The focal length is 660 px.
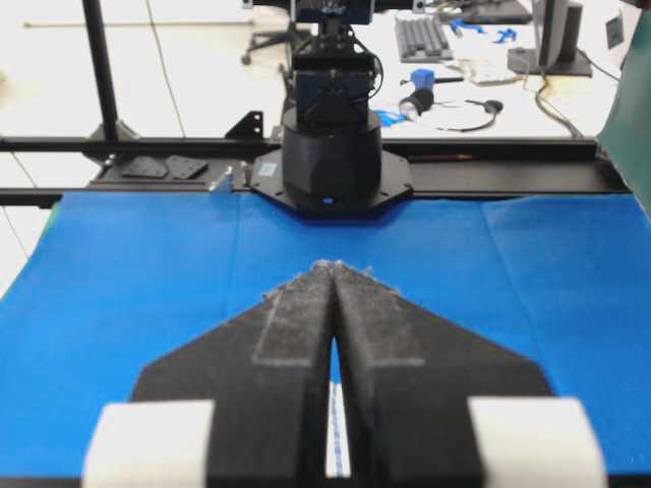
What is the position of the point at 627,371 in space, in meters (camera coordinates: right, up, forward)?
(0.249, -0.096, 0.539)

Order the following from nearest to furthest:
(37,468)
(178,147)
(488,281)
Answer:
(37,468)
(488,281)
(178,147)

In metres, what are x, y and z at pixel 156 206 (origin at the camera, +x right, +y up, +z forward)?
(-0.189, 0.053, 0.758)

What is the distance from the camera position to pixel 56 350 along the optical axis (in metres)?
0.545

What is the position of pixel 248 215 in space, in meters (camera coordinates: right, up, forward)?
(-0.082, 0.043, 0.745)

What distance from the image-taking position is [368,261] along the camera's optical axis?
66.8 cm

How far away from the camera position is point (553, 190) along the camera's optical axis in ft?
2.656

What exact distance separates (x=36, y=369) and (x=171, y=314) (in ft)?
0.390

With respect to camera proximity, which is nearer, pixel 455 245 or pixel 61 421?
pixel 61 421

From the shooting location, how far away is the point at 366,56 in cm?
64.4

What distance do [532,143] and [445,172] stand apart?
0.134 m

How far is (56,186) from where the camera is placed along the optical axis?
84.2cm

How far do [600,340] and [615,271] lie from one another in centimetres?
12.0

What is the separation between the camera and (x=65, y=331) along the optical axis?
1.857 feet

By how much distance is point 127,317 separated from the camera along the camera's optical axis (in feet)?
1.916

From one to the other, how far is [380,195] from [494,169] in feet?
0.643

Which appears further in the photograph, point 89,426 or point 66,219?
point 66,219

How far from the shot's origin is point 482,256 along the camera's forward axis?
2.238 feet

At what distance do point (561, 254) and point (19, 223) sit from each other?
2.062ft

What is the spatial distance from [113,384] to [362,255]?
28.1 centimetres

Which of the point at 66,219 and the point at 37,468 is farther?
the point at 66,219

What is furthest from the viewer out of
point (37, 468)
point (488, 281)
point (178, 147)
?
point (178, 147)

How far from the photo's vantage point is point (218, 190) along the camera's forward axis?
2.590ft
